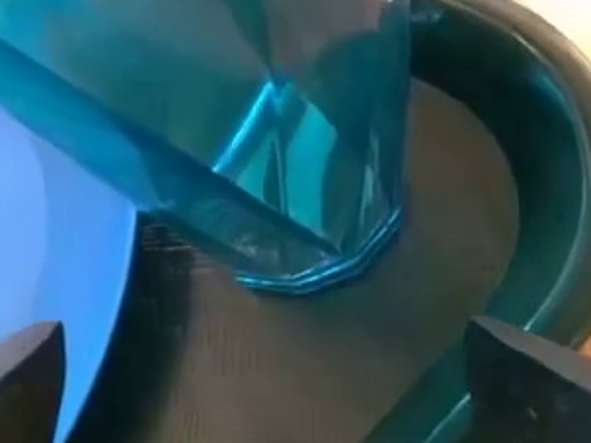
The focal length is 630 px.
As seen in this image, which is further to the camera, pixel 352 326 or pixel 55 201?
pixel 55 201

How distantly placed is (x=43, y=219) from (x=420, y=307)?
4.79 inches

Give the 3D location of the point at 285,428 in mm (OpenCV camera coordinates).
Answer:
(-3, 52, 158)

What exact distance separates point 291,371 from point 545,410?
85 millimetres

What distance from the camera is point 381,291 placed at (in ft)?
0.554

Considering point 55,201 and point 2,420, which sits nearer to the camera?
point 2,420

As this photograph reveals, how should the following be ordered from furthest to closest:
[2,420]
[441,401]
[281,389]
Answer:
[281,389] > [441,401] > [2,420]

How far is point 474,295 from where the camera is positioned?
16.2cm

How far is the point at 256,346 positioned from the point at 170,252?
0.132 feet

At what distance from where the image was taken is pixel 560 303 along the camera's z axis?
0.136 m

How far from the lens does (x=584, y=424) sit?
81 mm

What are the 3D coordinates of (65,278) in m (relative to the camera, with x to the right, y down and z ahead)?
(-0.069, 0.017, 0.182)

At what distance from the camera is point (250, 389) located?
0.541ft

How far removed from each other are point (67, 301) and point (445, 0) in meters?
0.135

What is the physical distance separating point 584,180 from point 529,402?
7.4 centimetres

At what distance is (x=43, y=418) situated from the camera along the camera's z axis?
8.9cm

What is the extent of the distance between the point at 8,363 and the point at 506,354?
0.233 feet

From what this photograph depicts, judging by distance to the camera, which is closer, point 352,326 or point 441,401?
point 441,401

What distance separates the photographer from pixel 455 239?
17.0 centimetres

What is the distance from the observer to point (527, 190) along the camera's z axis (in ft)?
0.550

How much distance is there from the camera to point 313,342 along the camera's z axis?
0.167m

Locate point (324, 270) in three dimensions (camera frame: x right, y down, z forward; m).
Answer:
(0.007, 0.012, 0.162)

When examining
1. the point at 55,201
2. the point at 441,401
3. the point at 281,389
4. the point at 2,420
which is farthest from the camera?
the point at 55,201
